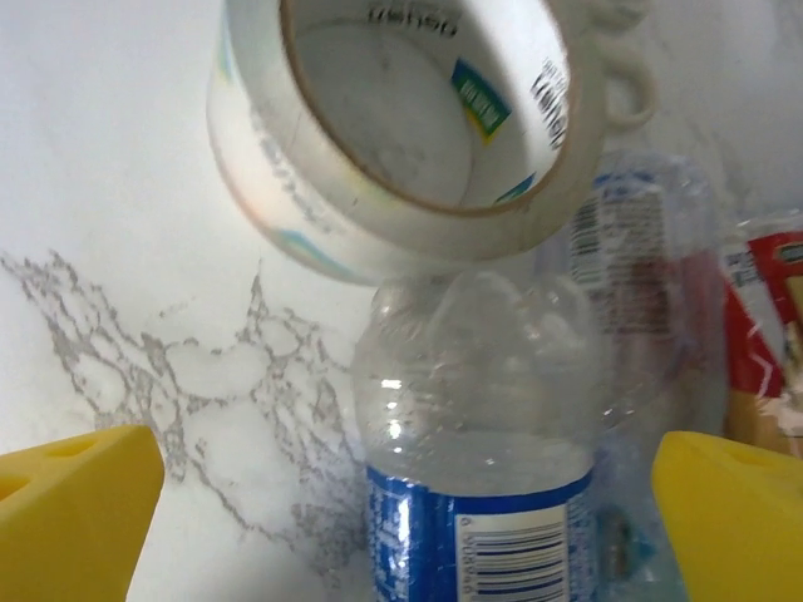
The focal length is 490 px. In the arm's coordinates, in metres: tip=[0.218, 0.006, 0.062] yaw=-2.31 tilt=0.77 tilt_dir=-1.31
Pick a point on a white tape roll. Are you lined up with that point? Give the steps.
White tape roll: pixel (389, 113)
Where the gripper would land, going straight down: (360, 434)
Offset right in the picture ≈ 0.020 m
Offset up in the picture ≈ 0.097 m
Picture right, in the arm's axes = (cos(yaw), sin(yaw)) = (cos(-2.31), sin(-2.31)) = (-0.674, -0.739)
Picture up, in the arm's axes = (-sin(yaw), cos(yaw)) = (0.739, -0.674)
Move = offset right × picture right + offset up × picture up = 0.020 × (-0.674, -0.739) + 0.097 × (0.739, -0.674) = (0.058, -0.080) m
Goal = tip + move = (0.218, 0.006) + (0.058, -0.080) = (0.276, -0.074) m
Distance to move = √(0.058² + (-0.080)²) = 0.099 m
Lined up (within 0.02 m)? 0.099 ≥ 0.02, so no
